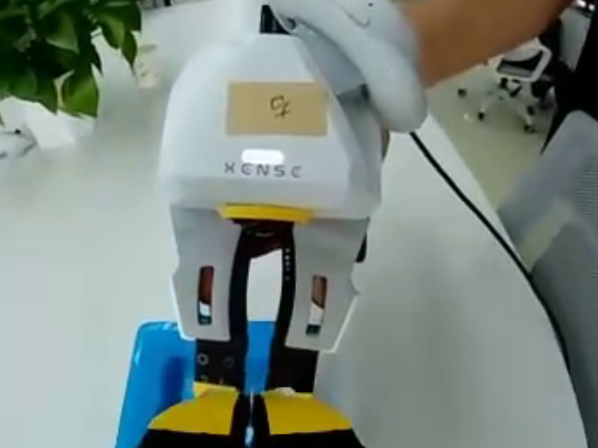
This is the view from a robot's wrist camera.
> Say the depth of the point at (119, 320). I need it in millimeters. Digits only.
301
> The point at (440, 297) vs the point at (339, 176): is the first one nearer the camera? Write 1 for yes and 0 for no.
0
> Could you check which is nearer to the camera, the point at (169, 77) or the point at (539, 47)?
point at (169, 77)
